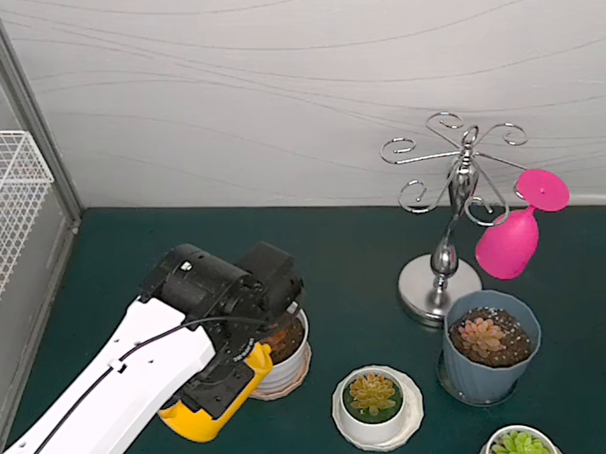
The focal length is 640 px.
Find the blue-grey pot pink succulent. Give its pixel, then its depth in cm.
(491, 337), 93.0 cm
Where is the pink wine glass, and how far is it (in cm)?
(505, 248), 96.7 cm
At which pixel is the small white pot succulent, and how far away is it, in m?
(379, 408), 0.895 m
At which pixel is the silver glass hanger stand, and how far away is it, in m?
(423, 289), 1.100 m
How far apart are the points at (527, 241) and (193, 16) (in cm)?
61.2
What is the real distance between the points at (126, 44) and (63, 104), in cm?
18.2
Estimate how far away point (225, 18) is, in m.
0.976
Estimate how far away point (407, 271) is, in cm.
111.8
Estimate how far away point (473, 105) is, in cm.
115.6
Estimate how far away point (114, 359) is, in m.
0.469
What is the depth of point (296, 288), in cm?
62.3
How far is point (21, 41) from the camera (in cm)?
100.1
